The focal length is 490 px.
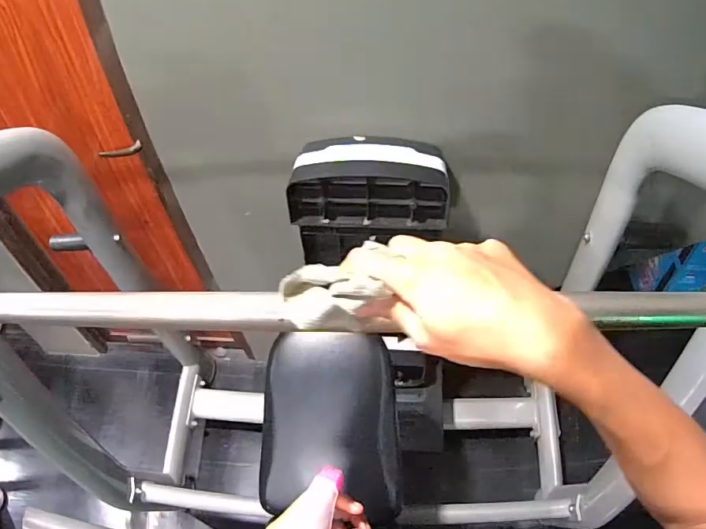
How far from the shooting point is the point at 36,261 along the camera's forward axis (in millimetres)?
1359

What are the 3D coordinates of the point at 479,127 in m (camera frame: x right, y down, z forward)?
(0.237, -0.265, 0.881)

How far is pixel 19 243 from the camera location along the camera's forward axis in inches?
50.49

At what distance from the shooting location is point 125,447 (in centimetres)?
146.7

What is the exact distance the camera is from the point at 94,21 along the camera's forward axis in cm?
73.8

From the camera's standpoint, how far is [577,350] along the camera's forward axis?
0.831 feet

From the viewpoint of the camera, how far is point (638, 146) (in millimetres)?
720

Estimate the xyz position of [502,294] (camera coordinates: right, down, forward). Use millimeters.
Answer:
(86, 17, 268)

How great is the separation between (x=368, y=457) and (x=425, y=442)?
443mm

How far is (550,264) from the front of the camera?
3.625ft

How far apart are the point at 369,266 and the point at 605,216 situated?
29.34 inches

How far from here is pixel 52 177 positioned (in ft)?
2.691

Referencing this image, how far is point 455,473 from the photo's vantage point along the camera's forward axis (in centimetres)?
140.2

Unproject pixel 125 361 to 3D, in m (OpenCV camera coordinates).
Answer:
(-0.894, 0.366, 1.722)
